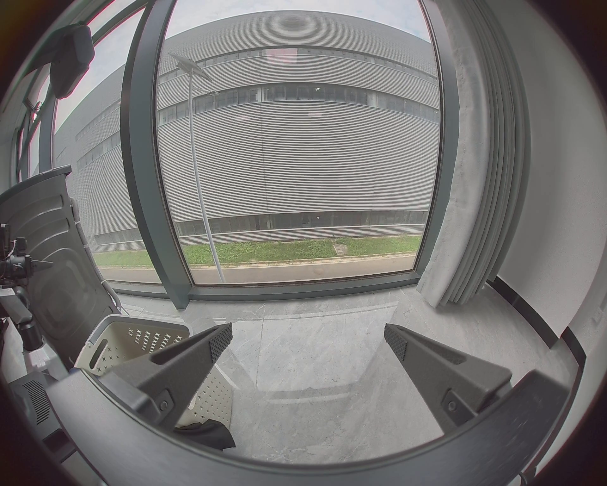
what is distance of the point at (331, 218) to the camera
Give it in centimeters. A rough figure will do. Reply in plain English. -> The camera sees the point at (331, 218) at a depth of 79 centimeters.
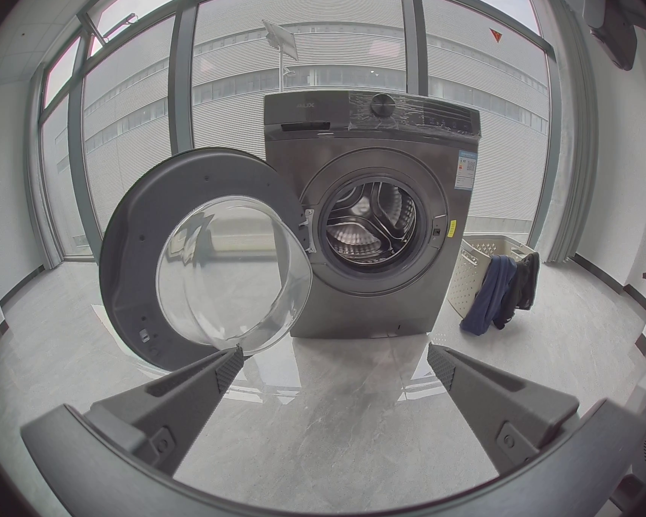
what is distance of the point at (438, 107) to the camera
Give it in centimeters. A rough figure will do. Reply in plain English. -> The camera sees the point at (438, 107) at a depth of 37 centimeters.
